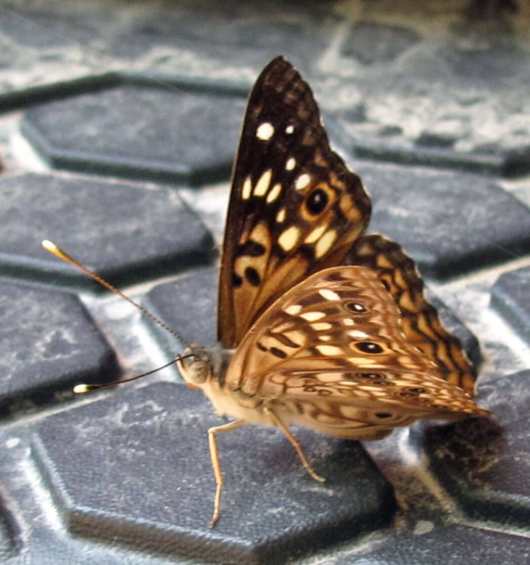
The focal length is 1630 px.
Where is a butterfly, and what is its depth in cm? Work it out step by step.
Position in the image: (316, 294)
Endpoints: (259, 77), (357, 436)
Span in the image = sqrt((357 - 259)^2 + (436 - 77)^2) = 372 px
Real span ≈ 3.7 cm
Depth = focal length * real span / span in the image = 1630 * 3.7 / 372 = 16.2 cm
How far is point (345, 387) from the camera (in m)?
0.155
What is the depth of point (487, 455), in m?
0.167
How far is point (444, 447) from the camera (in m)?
0.169
